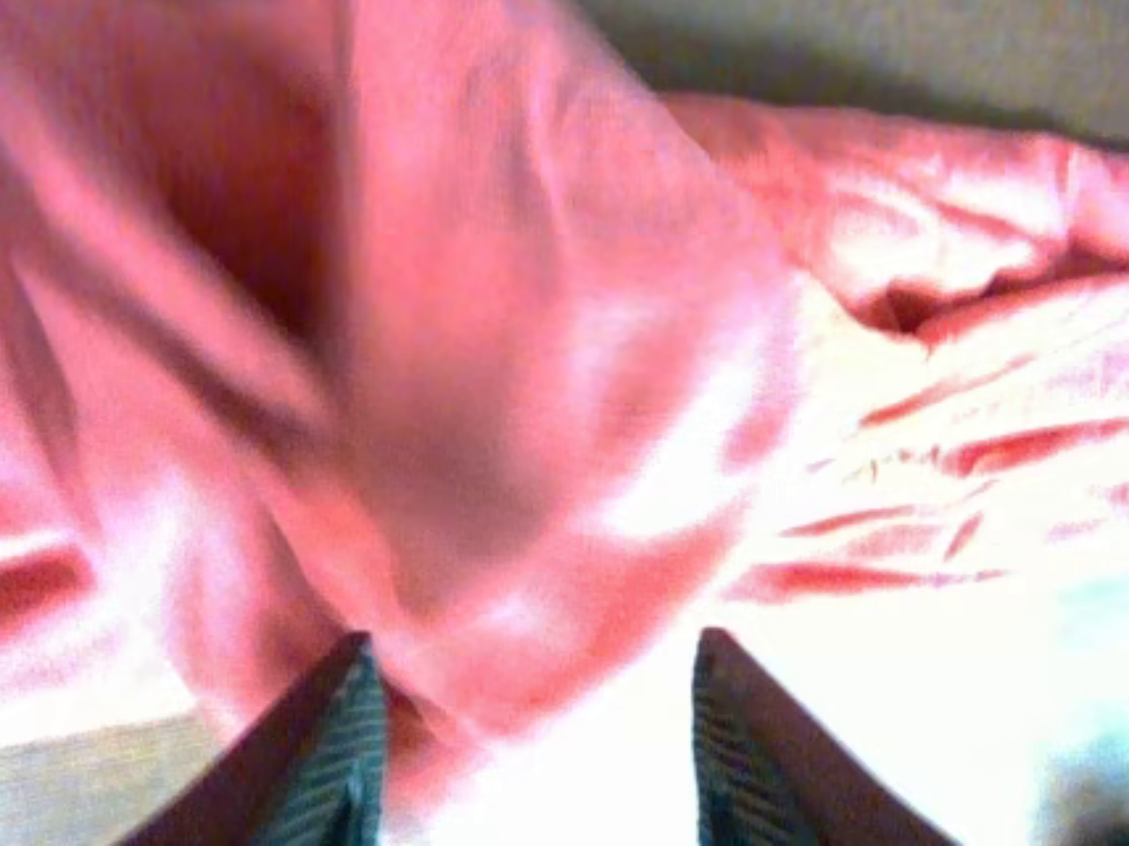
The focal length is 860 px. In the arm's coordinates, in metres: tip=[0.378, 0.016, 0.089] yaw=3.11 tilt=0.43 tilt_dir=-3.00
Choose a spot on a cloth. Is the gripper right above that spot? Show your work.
Cloth: at (273, 322)
Where the gripper would land: (386, 439)
Error right in the image ≈ -0.015 m
Error up in the image ≈ 0.018 m
Image right, in the arm's axes = (cos(yaw), sin(yaw)) = (cos(3.11), sin(3.11)) = (-1.000, 0.032)
Image up, in the arm's axes = (-sin(yaw), cos(yaw)) = (-0.032, -1.000)
Move = error right × image right + error up × image up = -0.015 × (-1.000, 0.032) + 0.018 × (-0.032, -1.000) = (0.014, -0.018) m
Goal = tip + move = (0.378, 0.016) + (0.014, -0.018) = (0.392, -0.002) m
Length of the move = √(0.014² + (-0.018)²) = 0.023 m
Lined up (within 0.02 m)? 0.023 ≥ 0.02, so no
